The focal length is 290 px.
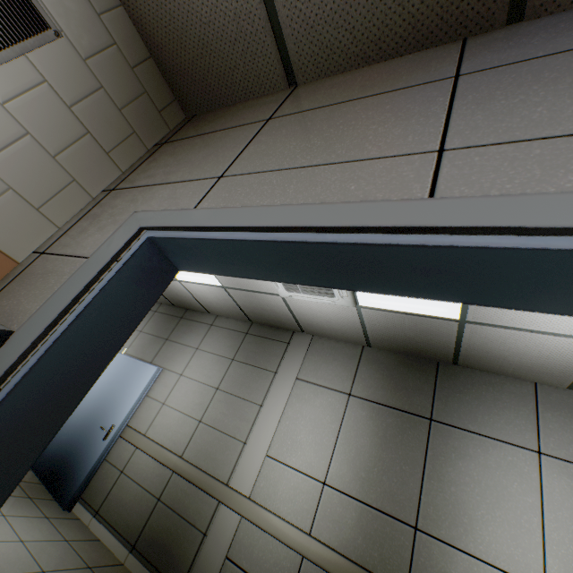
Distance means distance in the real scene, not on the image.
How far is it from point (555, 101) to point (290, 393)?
374 centimetres

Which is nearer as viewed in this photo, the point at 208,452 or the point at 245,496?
the point at 245,496

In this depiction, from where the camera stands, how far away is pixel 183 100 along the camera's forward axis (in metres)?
1.99

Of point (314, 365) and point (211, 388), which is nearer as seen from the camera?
point (314, 365)

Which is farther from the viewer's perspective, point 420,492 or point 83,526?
point 83,526

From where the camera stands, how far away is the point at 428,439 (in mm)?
3049

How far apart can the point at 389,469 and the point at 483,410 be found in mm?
1169

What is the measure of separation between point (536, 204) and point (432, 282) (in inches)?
9.4

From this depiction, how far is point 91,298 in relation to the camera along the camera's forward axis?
0.95 metres

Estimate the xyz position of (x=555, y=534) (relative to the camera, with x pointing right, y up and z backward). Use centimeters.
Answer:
(221, -204, -235)

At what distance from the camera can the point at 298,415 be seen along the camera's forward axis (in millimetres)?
3670

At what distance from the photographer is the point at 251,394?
4.08 m

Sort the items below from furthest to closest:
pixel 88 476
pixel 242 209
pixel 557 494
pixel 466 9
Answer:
pixel 88 476 > pixel 557 494 > pixel 466 9 > pixel 242 209

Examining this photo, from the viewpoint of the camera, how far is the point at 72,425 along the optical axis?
15.4 ft

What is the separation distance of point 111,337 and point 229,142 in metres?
1.04

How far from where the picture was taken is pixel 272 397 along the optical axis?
154 inches

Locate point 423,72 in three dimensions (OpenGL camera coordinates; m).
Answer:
(0.55, 0.86, -1.15)

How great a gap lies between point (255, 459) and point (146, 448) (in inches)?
67.9

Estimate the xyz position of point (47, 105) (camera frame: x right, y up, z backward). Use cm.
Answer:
(-118, 89, -141)

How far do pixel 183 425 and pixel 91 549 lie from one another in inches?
59.3

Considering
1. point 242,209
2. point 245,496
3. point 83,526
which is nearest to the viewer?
point 242,209

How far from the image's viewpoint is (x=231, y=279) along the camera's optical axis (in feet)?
12.8

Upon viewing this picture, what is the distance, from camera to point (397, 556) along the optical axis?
8.48 feet
